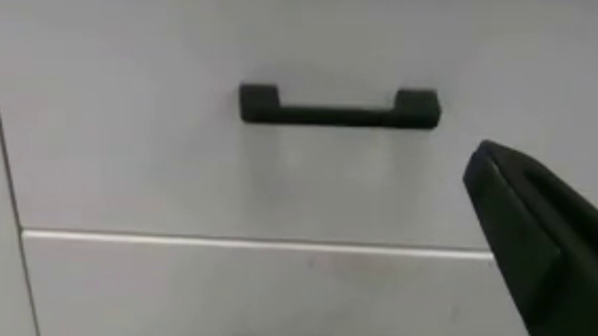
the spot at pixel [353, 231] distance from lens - 43.8 cm
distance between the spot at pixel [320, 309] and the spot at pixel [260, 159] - 13.0 cm
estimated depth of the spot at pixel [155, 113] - 37.3 cm
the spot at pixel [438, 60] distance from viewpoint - 37.3 cm
